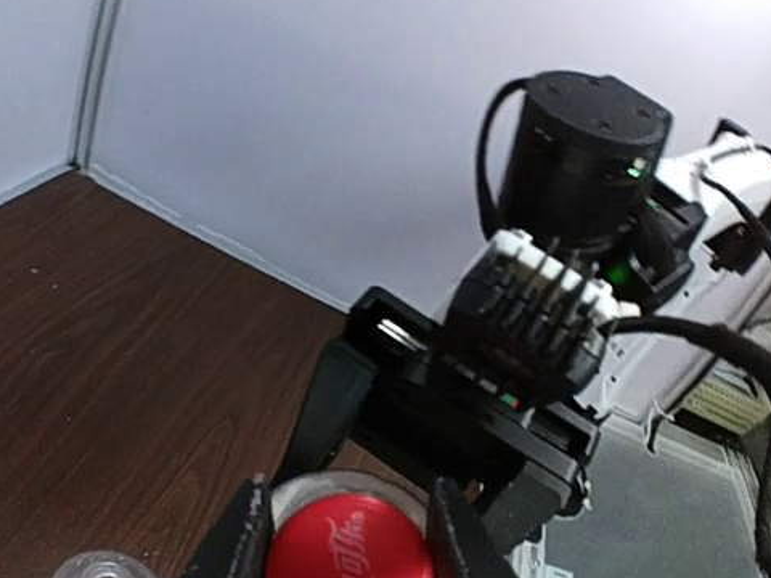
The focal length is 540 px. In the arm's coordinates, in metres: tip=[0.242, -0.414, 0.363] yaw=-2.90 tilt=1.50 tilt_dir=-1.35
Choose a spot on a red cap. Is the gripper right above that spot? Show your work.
Red cap: pixel (349, 545)
Going straight down, the gripper lands at: (349, 505)
Gap right in the image ≈ -0.002 m
Gap up in the image ≈ -0.012 m
Image right, in the arm's axes = (cos(yaw), sin(yaw)) = (cos(-2.90), sin(-2.90)) = (-0.971, -0.239)
Image up, in the arm's axes = (-sin(yaw), cos(yaw)) = (0.239, -0.971)
Move = gap right × image right + gap up × image up = -0.002 × (-0.971, -0.239) + (-0.012) × (0.239, -0.971) = (-0.001, 0.012) m
Goal = tip + move = (0.242, -0.414) + (-0.001, 0.012) = (0.241, -0.402) m
Length of the move = √((-0.001)² + 0.012²) = 0.012 m
Lined up (within 0.02 m)? 0.012 < 0.02, so yes
